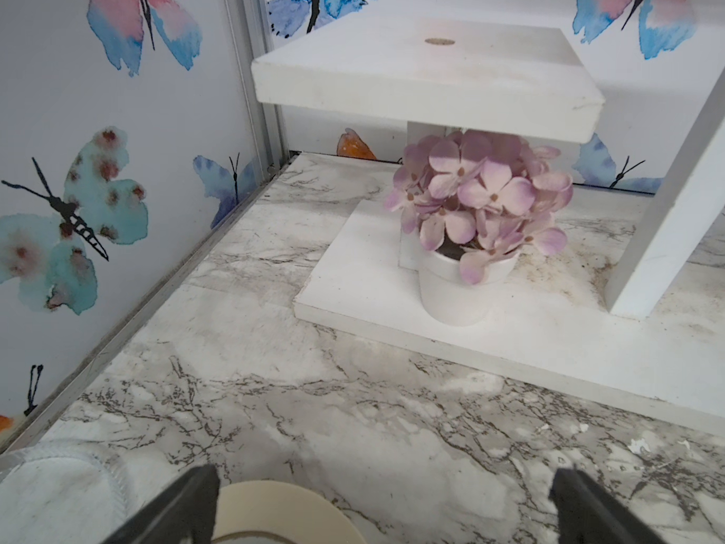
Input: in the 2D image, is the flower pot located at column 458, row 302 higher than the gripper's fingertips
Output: Yes.
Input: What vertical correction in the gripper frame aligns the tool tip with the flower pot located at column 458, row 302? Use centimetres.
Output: It's 2.5cm down.
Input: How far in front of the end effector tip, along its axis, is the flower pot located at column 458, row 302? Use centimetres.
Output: Close to 13.5cm.
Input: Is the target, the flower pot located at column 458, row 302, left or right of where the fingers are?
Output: Going by the photo, right.
